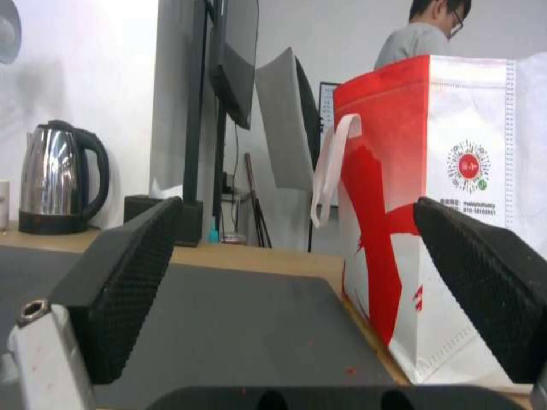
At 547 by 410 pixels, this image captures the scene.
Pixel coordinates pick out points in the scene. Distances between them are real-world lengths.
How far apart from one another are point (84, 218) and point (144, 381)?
712mm

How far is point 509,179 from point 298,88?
1.575 metres

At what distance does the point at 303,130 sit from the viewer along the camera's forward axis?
1.858 m

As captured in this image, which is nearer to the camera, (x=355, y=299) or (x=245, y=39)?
(x=355, y=299)

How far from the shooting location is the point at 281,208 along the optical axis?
321.8cm

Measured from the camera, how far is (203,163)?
133.7cm

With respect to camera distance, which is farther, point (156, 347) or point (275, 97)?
point (275, 97)

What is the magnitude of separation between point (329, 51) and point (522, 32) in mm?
1913

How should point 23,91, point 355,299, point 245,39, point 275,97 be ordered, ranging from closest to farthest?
point 355,299 < point 23,91 < point 245,39 < point 275,97

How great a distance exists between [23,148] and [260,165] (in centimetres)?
244.3

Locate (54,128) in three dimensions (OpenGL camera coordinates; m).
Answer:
(-0.613, 0.165, -0.748)

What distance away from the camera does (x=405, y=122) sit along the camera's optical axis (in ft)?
1.073

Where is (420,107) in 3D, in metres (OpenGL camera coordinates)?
(0.167, 0.087, -0.318)

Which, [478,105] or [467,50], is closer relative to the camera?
[478,105]

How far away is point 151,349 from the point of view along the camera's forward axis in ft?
1.051

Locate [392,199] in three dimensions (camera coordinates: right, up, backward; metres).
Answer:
(0.142, 0.007, -0.337)

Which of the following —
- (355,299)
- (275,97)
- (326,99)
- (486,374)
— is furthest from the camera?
(326,99)

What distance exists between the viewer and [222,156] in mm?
1570

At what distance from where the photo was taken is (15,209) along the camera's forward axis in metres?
0.874

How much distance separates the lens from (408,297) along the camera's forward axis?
0.323m

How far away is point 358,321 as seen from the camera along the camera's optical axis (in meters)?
0.473

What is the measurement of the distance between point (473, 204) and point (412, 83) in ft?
0.404

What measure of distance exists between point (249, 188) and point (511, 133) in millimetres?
2770
